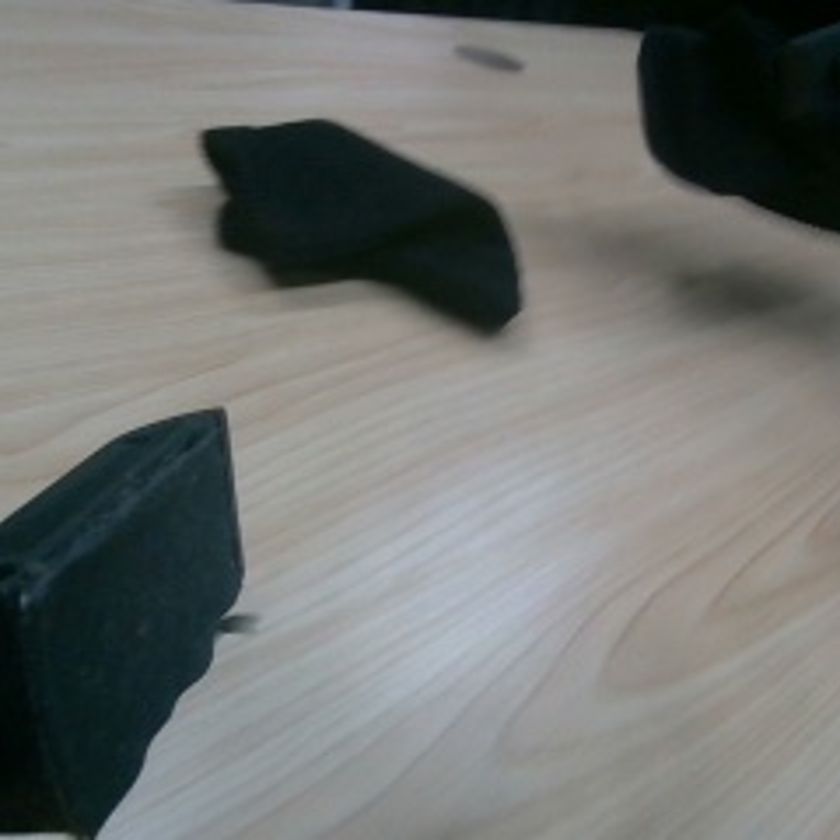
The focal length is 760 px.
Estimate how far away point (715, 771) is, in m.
0.16
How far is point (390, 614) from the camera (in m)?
0.17
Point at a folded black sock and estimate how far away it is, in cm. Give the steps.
Position in the image: (358, 215)
Opposite edges: (218, 179), (514, 253)
Apparent size = √((514 - 218)² + (253 - 179)²) = 305 px
Real size ≈ 10.2 cm
Distance from the camera = focal length · real size / apparent size = 760 · 10.2 / 305 = 25.4 cm
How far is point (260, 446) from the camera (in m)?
0.19
